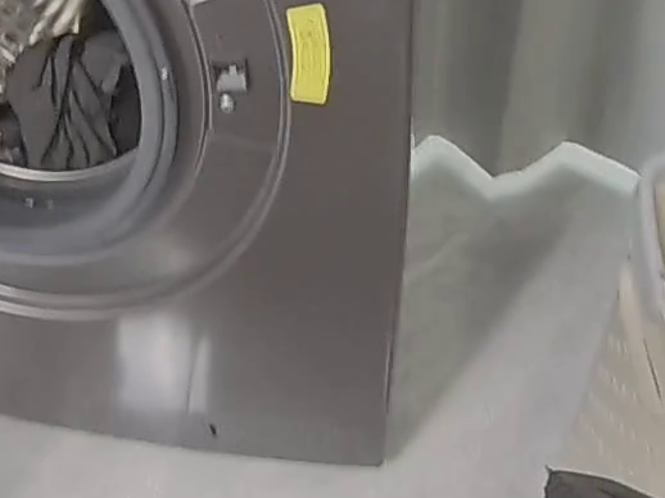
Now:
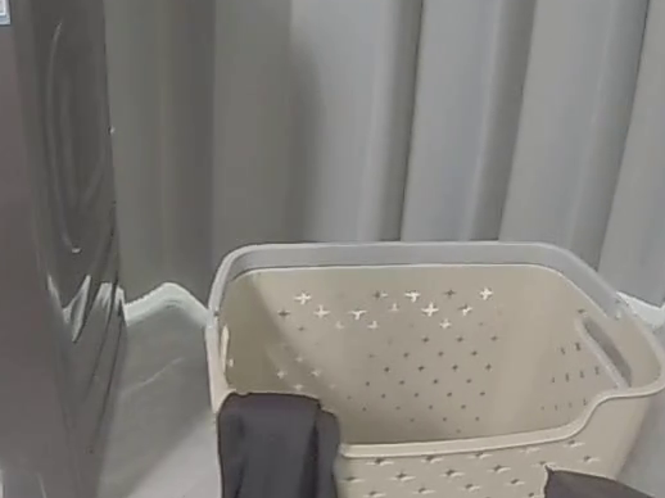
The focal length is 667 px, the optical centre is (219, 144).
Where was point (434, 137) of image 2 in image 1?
out of view
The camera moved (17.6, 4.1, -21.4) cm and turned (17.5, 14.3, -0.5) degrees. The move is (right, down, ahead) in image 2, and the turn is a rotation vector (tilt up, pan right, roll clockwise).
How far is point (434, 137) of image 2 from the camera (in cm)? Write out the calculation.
Same point in image 1: out of view, so can't triangulate
Depth by eye ≈ 106.2 cm
